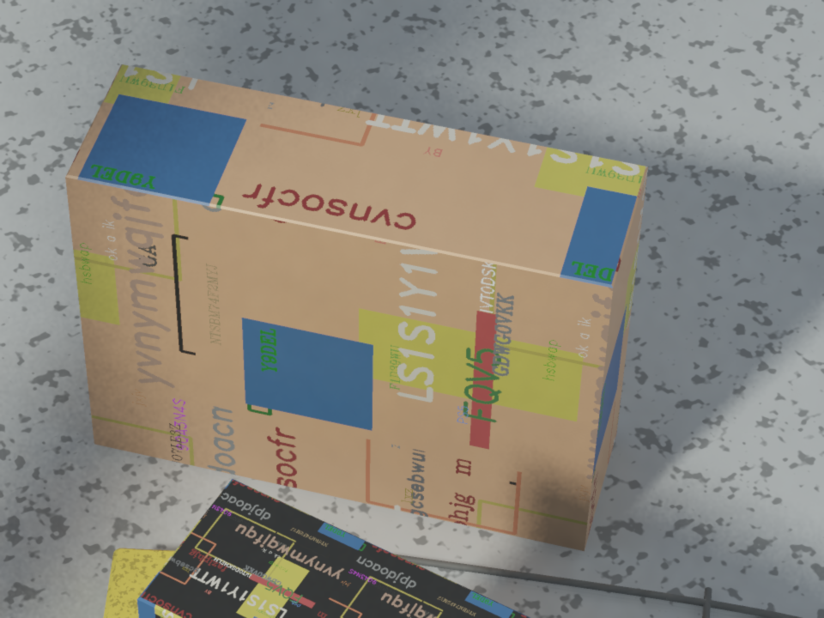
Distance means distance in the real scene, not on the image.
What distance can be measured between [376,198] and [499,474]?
0.141 m

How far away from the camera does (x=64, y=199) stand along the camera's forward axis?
4.163ft

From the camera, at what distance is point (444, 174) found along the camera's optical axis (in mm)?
1050

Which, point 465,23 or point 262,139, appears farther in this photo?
point 465,23

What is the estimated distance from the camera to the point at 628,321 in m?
1.117

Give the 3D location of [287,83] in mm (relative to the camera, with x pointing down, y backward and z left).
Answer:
(-112, -1326, 61)

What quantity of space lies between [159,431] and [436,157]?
0.188m

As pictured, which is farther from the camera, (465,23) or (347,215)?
(465,23)

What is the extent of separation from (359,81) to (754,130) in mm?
196

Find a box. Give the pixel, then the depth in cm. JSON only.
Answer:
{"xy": [354, 302], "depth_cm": 105.6}

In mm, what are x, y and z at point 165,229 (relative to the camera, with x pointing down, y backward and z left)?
(-31, -1054, 97)

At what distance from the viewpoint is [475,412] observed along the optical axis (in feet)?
3.562

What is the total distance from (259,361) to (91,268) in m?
0.079

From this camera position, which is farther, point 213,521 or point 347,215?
point 347,215

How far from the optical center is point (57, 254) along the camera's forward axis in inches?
49.01

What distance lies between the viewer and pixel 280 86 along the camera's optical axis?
132.5 cm

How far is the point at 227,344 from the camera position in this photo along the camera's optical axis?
1095mm

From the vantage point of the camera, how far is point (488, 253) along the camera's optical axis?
1022 mm
